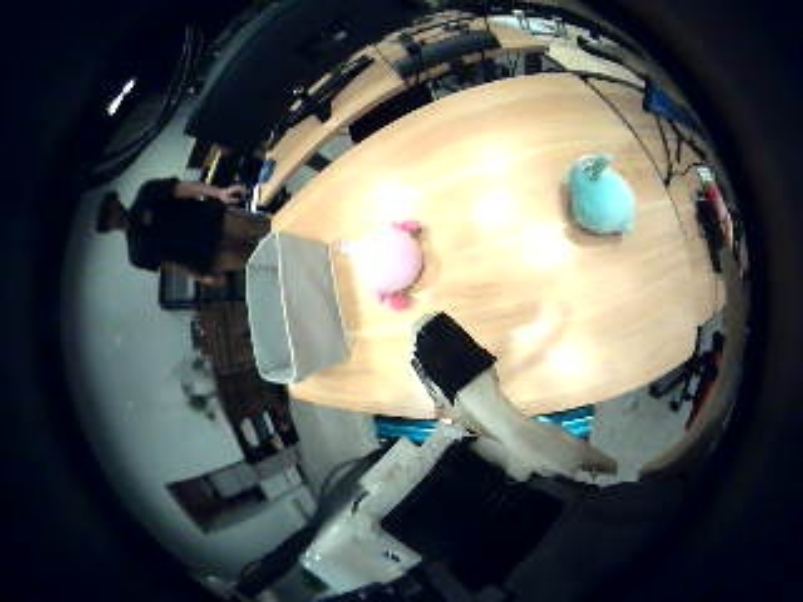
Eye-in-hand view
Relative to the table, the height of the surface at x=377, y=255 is 94 mm.
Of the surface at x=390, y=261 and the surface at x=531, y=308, the surface at x=531, y=308 is lower.
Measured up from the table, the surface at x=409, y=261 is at 62 mm.
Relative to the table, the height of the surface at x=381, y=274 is 86 mm.
